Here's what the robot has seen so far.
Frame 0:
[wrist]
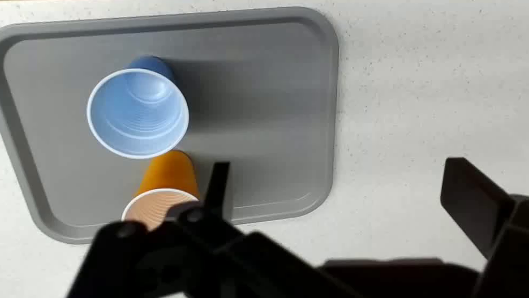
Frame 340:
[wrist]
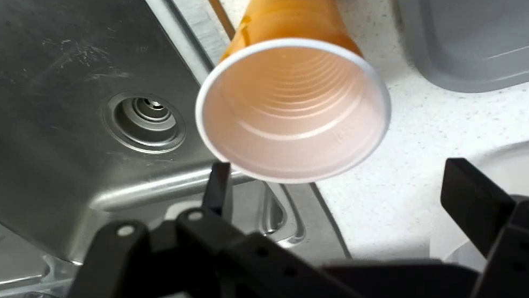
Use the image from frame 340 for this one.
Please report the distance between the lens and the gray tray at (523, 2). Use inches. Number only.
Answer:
10.1
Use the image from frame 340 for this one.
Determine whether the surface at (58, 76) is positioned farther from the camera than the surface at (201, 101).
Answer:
yep
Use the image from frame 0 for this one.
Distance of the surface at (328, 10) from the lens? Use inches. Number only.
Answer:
18.5
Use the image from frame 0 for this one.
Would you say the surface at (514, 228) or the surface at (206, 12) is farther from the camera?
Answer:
surface at (206, 12)
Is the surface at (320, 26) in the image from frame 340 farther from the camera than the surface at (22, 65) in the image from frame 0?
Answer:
nope
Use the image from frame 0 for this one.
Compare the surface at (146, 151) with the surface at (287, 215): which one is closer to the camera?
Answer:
surface at (146, 151)
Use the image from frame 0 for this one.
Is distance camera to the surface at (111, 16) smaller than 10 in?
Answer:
nope
